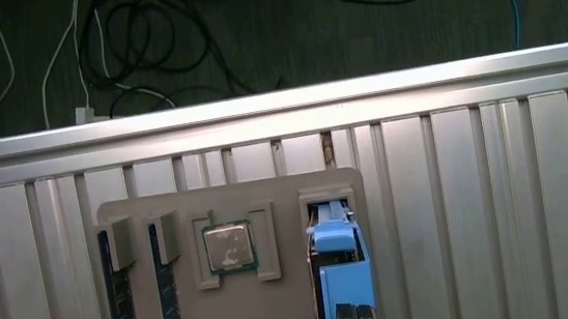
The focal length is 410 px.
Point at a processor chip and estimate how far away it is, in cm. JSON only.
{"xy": [229, 244], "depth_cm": 30.6}
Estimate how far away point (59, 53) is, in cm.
116.6
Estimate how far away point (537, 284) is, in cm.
33.0
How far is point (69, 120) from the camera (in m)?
1.171
